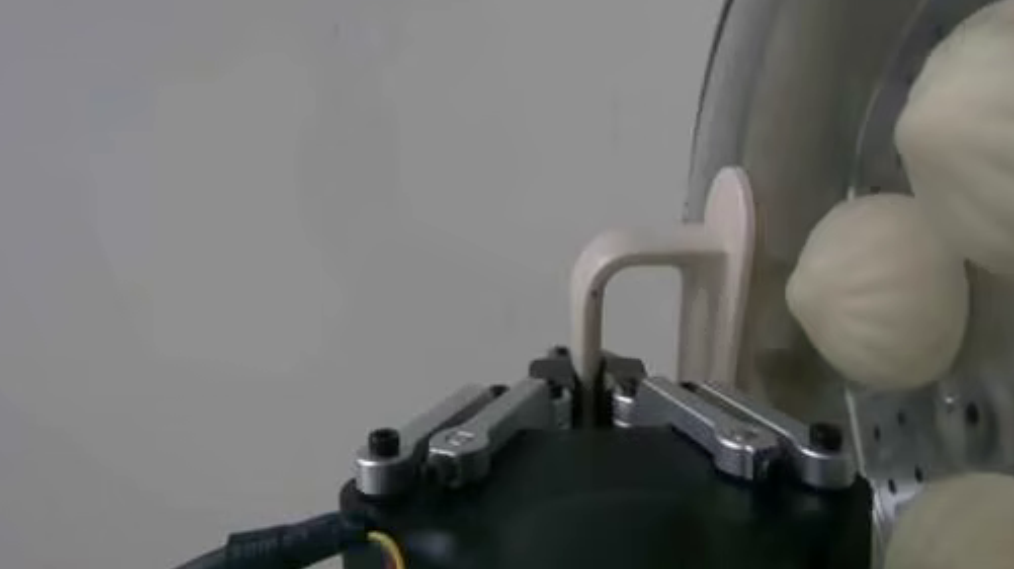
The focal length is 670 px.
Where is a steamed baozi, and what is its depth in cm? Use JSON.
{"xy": [877, 288], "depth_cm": 23.6}
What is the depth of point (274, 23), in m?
0.502
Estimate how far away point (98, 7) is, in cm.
49.5
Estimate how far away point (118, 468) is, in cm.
54.5
